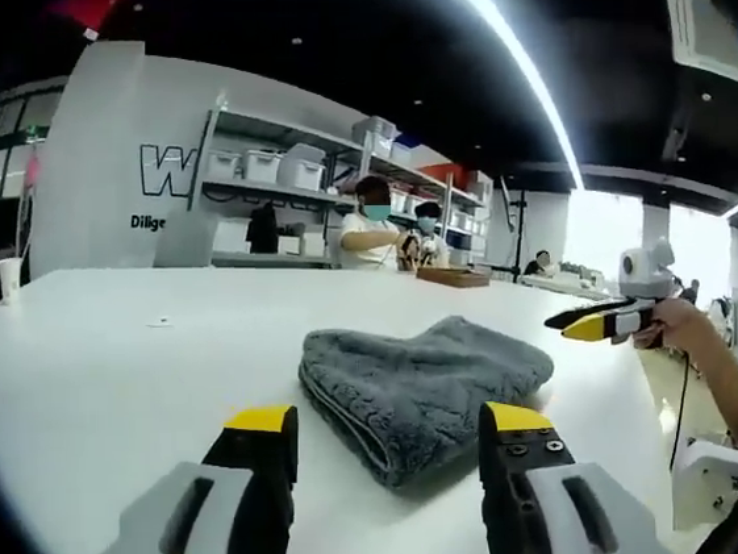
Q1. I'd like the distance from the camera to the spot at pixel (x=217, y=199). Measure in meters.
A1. 2.25 meters.

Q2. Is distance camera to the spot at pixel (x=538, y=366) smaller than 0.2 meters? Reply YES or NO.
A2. NO.

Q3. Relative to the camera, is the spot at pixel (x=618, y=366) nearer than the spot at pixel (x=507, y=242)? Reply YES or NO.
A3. YES.

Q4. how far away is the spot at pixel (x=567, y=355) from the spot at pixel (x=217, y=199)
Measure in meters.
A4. 2.70 meters.

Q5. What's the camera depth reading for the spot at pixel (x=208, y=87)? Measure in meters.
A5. 1.89 meters.

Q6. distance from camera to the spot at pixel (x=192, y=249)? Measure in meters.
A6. 1.47 meters.

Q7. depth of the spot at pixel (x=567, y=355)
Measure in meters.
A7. 0.39 meters.

